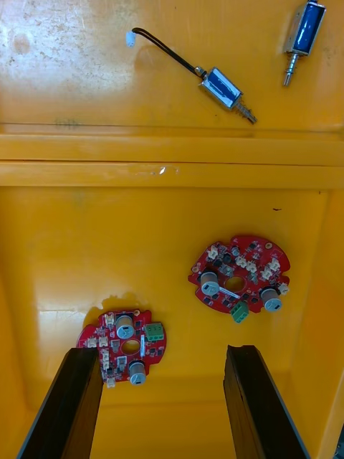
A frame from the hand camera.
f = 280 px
What width must the gripper clear to close on the silver cylinder at column 125, row 327? No need to be exact.

15 mm

